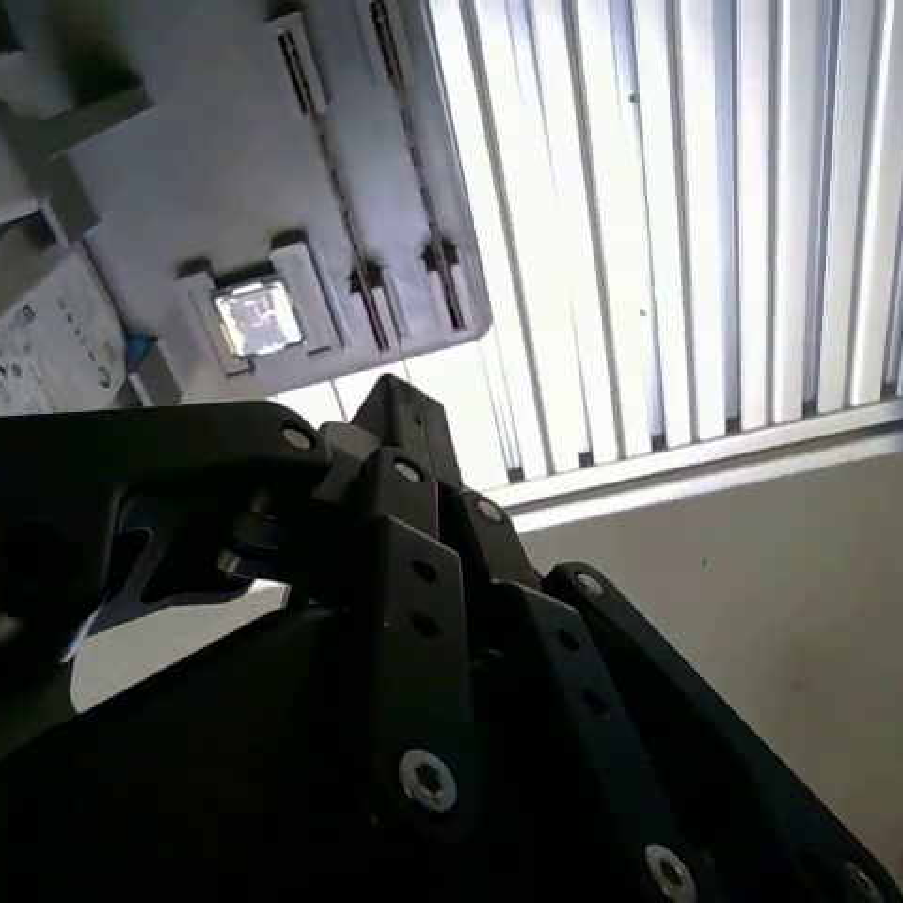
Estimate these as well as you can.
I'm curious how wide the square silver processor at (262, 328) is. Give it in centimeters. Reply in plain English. The real-world width of the square silver processor at (262, 328) is close to 3.5cm.
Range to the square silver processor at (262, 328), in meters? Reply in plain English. The depth of the square silver processor at (262, 328) is 0.351m.
